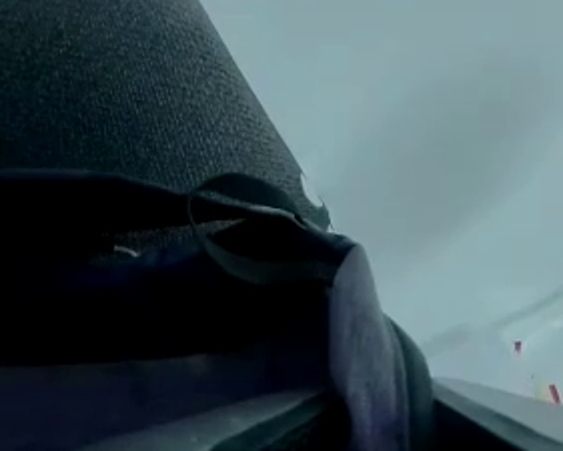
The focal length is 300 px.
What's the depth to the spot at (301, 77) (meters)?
0.289 m.
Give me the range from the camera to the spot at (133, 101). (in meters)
0.239 m.
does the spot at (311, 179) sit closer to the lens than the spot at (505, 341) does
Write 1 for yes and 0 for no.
1
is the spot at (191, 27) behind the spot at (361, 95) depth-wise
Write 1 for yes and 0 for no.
0
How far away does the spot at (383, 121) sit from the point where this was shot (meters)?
0.314 m.
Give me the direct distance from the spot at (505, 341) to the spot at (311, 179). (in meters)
0.555 m.
